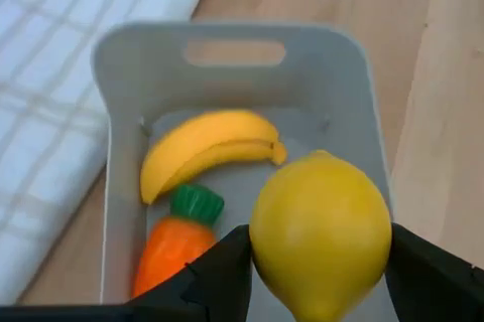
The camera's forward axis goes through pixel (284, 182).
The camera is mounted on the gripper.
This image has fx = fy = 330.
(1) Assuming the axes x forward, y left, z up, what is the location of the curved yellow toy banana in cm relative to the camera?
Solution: [19.4, 4.8, 2.0]
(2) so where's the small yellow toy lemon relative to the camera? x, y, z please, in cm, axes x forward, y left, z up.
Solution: [8.1, -0.9, -1.3]
